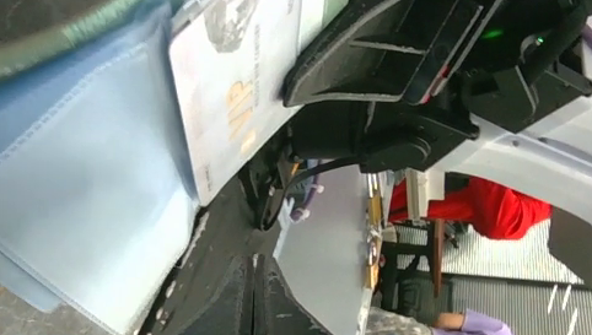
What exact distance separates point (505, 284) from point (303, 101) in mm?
4686

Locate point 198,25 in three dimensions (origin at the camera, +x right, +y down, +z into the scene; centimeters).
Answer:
(-2.3, -3.4, 12.7)

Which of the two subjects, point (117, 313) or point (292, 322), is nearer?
point (292, 322)

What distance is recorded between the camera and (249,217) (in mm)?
406

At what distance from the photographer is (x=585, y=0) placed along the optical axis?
11.74 inches

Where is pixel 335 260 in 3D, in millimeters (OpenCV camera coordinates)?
(50, 119, 676)

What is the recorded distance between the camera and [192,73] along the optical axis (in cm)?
13.6

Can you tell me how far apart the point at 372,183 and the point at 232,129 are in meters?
0.714

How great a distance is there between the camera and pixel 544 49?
0.320m

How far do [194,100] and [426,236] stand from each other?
11.563ft

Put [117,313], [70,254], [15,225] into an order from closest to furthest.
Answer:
[15,225]
[70,254]
[117,313]

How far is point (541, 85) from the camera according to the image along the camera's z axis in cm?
34.0

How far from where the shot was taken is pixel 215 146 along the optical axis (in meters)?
0.173

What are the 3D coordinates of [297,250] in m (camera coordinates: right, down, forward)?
(0.001, 0.083, 0.522)

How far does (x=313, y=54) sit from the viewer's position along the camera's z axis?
7.64 inches

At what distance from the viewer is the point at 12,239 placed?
0.115 m

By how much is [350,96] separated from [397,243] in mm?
3418

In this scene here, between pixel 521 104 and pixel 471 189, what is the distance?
1.168 m

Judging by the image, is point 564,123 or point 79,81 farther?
point 564,123

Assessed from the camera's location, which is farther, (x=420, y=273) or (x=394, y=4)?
(x=420, y=273)

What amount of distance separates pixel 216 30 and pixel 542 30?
0.802 feet

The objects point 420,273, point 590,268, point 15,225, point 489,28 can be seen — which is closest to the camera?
point 15,225

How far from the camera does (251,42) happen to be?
15.6 cm
